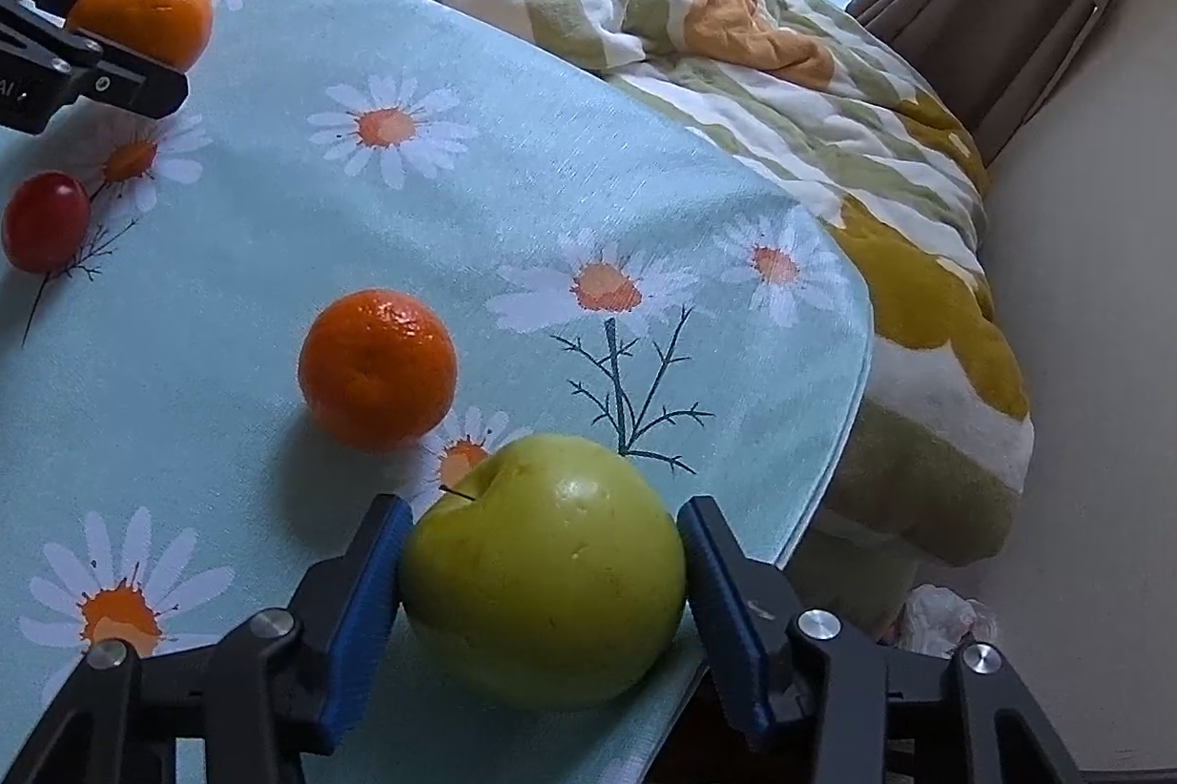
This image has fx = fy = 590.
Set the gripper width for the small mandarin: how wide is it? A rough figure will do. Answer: 4 cm
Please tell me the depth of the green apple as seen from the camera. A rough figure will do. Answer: 9 cm
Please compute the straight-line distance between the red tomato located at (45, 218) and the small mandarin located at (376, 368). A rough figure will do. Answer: 12 cm
